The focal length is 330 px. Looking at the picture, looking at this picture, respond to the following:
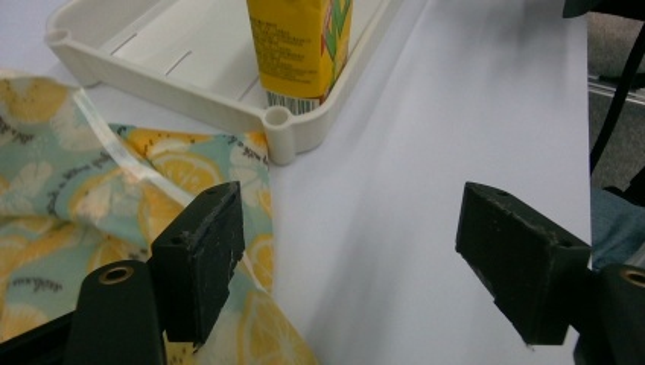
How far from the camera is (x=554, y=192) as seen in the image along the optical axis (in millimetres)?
197

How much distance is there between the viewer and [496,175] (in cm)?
20.3

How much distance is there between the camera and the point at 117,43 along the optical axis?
0.263 metres

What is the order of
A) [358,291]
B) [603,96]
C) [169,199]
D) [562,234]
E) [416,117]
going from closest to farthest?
[562,234] → [169,199] → [358,291] → [416,117] → [603,96]

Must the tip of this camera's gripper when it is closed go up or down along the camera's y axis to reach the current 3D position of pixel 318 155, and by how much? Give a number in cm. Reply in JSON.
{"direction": "up", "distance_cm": 2.3}

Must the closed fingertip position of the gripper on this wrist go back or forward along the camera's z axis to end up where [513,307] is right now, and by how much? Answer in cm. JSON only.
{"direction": "back", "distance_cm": 3.6}

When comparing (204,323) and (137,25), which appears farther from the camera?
(137,25)

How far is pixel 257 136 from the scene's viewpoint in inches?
7.37

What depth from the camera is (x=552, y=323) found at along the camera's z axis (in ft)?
0.228

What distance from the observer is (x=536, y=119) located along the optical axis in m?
0.227

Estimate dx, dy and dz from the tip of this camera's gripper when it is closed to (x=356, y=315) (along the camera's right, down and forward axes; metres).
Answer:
(0.007, 0.058, 0.047)

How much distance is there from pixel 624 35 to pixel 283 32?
1.793m

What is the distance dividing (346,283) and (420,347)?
45 millimetres

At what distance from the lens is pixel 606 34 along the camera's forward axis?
52.82 inches

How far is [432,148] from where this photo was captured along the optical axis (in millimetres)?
213

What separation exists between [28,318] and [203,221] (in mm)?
101

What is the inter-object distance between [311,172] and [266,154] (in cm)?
2.9

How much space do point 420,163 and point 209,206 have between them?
15.4 centimetres

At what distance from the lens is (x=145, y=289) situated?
0.060 m

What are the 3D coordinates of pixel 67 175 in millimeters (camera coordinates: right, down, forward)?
(-109, -3, 140)

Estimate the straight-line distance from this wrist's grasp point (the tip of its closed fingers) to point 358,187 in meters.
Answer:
0.085

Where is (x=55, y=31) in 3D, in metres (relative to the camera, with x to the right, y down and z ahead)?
(-0.172, -0.098, 0.212)

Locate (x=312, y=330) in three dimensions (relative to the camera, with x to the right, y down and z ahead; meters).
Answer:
(-0.004, 0.071, 0.156)

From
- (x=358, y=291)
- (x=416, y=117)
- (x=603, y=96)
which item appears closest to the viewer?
(x=358, y=291)

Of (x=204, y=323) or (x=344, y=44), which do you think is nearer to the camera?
(x=204, y=323)

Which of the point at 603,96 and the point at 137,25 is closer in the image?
the point at 137,25

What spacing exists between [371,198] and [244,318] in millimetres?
104
